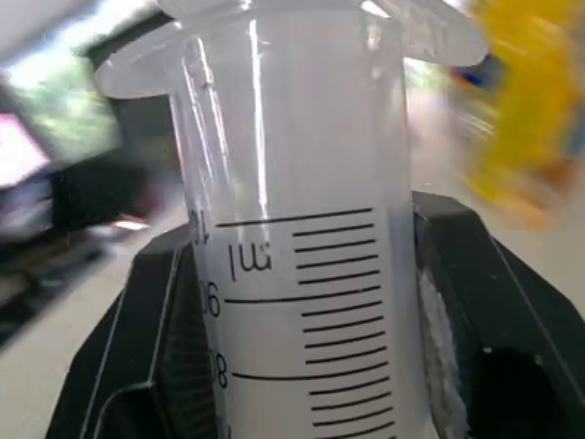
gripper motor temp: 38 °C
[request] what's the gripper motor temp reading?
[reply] The gripper motor temp is 38 °C.
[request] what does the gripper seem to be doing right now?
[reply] holding a syringe
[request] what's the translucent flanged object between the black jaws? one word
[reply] syringe
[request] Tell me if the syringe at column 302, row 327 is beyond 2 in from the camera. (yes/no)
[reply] yes
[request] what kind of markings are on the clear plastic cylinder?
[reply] black graduation lines and numbers
